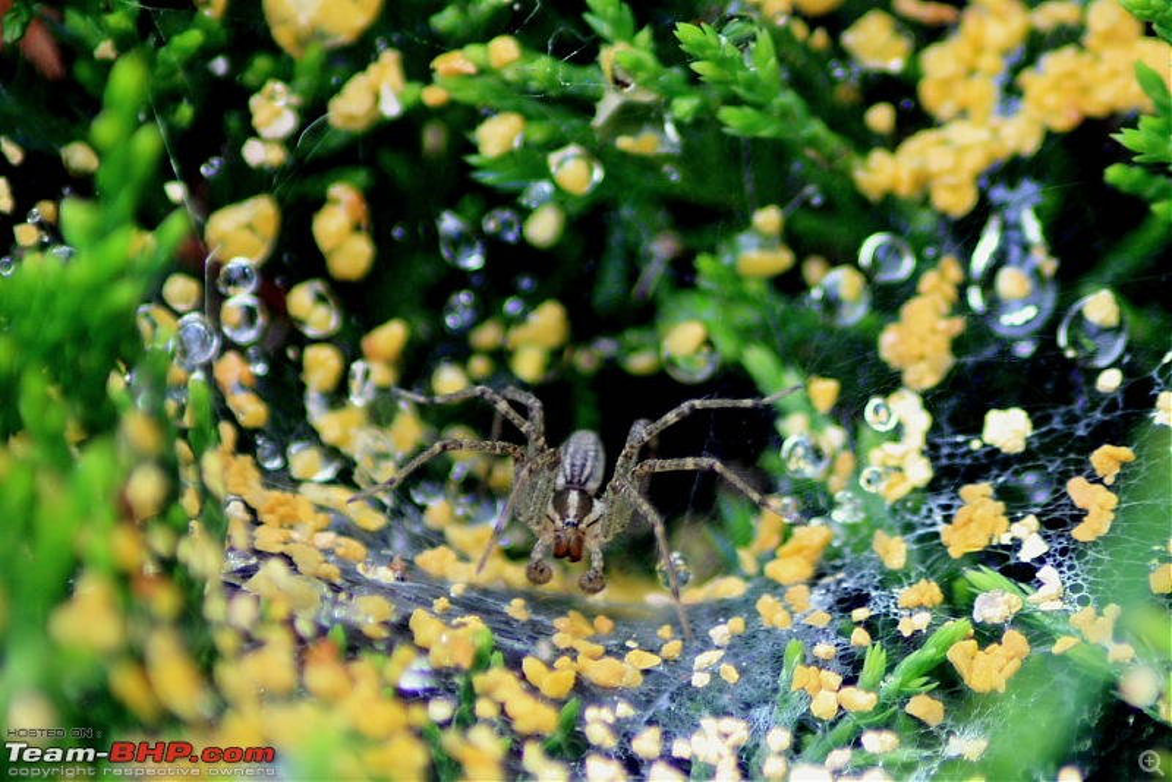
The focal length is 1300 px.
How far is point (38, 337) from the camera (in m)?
0.053
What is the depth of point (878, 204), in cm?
7.5
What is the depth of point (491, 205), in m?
0.077
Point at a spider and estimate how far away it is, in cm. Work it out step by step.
Pixel: (579, 482)
Edges: (355, 495), (777, 508)
Apparent size = √((777 − 355)² + (508 − 495)²) = 422 px
Real size ≈ 2.6 cm
Depth = focal length × real size ÷ apparent size = 1300 × 2.6 ÷ 422 = 8.0 cm
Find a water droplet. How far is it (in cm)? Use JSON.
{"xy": [1013, 274], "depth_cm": 7.4}
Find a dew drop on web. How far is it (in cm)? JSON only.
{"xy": [1093, 330], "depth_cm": 7.2}
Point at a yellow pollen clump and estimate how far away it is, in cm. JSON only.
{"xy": [925, 328], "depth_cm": 7.5}
